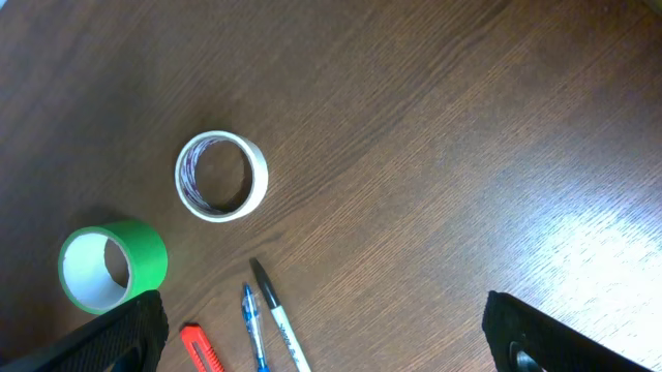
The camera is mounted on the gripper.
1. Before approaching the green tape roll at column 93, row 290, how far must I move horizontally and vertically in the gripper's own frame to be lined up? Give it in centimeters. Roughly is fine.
You'd move 25 cm to the left and 18 cm down.
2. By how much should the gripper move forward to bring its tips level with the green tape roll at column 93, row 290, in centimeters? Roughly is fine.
Close to 20 cm.
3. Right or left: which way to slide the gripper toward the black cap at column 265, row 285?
I'd say left.
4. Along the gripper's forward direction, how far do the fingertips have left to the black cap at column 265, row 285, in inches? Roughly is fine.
8 in ahead.
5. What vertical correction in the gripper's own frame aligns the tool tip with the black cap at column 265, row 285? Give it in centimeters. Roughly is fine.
The TCP, moving up or down in the tool frame to center on the black cap at column 265, row 285, needs to go 17 cm down.
